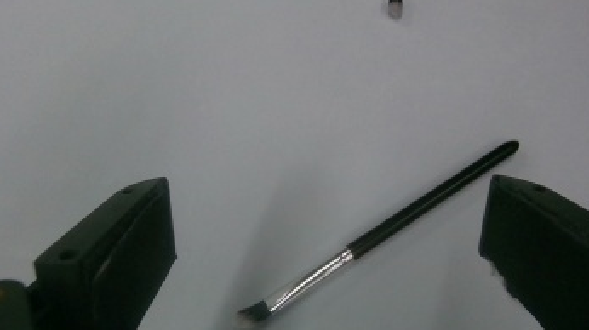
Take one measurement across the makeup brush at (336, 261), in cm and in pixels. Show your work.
Real span ≈ 15.5 cm
Opposite edges: (236, 326), (517, 147)
Apparent span = √((517 − 236)² + (326 − 147)²) = 333 px
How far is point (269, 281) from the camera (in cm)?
15.4
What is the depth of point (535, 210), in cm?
7.8
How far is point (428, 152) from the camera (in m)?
0.18
